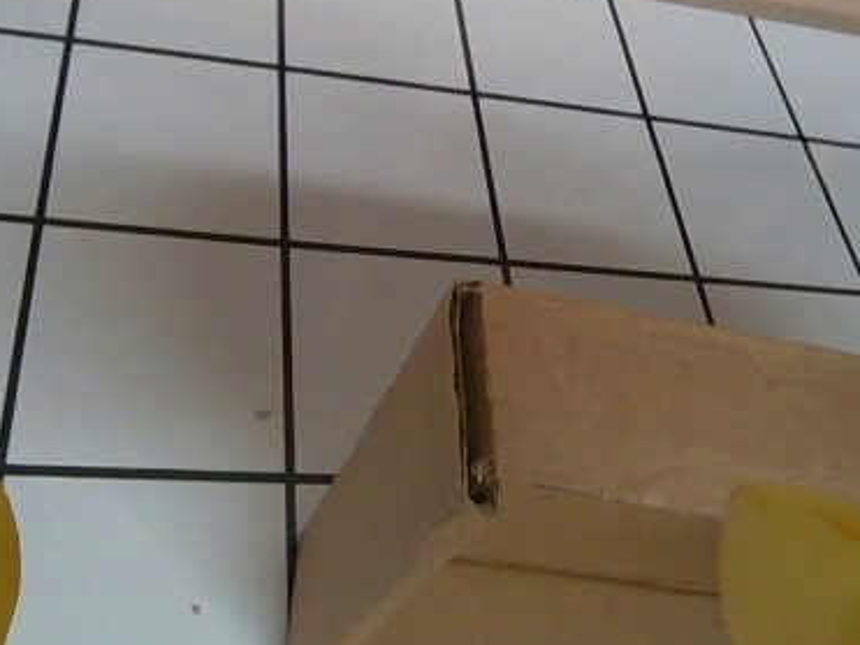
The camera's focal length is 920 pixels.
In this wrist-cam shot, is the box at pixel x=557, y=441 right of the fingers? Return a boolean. true
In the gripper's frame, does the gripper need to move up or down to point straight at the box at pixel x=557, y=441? down
